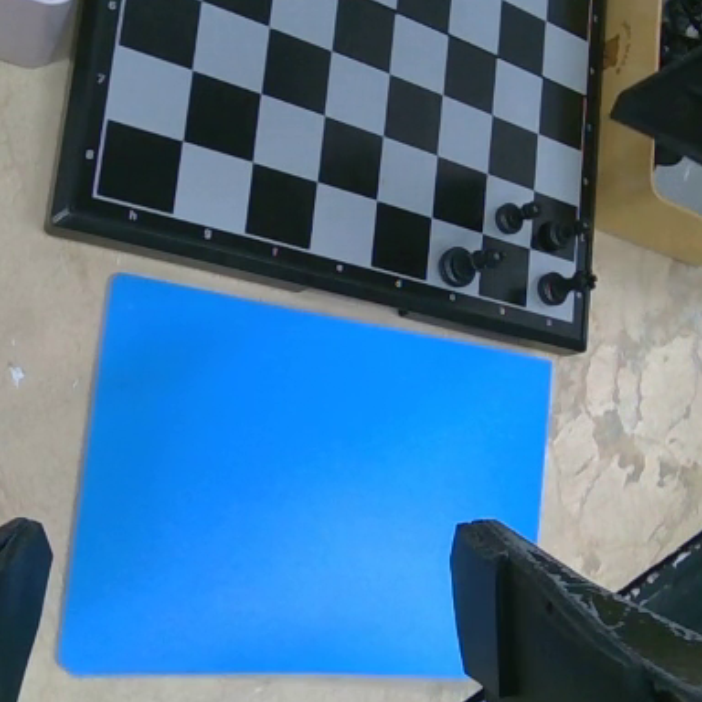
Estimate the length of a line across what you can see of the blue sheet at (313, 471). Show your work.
Physical size ≈ 15.9 cm
Edges: (284, 674), (335, 319)
Apparent size = √((335 - 284)² + (674 - 319)²) = 359 px
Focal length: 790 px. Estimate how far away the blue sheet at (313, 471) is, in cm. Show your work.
Distance from the camera = focal length × physical size / apparent size = 790 × 15.9 / 359 = 35.0 cm
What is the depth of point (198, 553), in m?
0.33
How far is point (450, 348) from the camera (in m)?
0.38
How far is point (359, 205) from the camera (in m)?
0.36
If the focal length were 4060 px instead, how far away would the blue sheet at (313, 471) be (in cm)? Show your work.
Distance from the camera = focal length × physical size / apparent size = 4060 × 15.9 / 359 = 179.8 cm
